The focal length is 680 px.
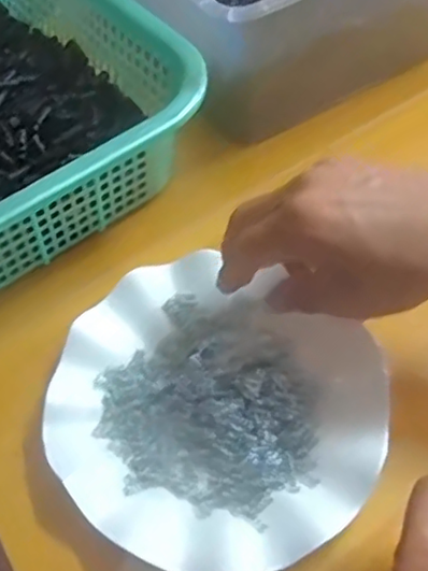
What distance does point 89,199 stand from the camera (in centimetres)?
43.8

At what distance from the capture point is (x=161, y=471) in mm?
385

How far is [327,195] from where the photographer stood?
32.9 cm

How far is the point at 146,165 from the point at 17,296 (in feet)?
0.419

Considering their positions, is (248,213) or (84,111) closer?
(248,213)

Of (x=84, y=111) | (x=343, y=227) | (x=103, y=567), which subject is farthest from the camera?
(x=84, y=111)

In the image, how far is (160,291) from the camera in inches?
17.13

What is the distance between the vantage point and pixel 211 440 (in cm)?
38.6

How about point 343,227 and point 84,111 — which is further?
point 84,111

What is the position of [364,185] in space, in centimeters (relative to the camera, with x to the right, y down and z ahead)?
(7.3, -4.9, 33.8)

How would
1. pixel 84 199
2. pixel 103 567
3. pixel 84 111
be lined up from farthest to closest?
pixel 84 111 → pixel 84 199 → pixel 103 567

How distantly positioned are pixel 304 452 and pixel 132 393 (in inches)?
3.97

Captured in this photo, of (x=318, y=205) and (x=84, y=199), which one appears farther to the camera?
(x=84, y=199)

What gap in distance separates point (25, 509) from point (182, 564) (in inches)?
3.78

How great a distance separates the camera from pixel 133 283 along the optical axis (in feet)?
1.412

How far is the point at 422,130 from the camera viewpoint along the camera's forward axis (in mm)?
599

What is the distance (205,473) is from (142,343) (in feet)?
0.289

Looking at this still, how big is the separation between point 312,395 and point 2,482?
0.595 ft

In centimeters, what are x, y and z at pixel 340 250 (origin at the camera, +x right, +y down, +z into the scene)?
(5.9, -1.7, 32.6)

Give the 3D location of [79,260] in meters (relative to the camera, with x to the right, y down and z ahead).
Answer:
(-0.098, -0.018, 0.489)

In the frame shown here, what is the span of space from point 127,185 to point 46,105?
101 mm

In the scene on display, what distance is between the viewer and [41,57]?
533 millimetres

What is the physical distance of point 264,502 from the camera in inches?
14.56
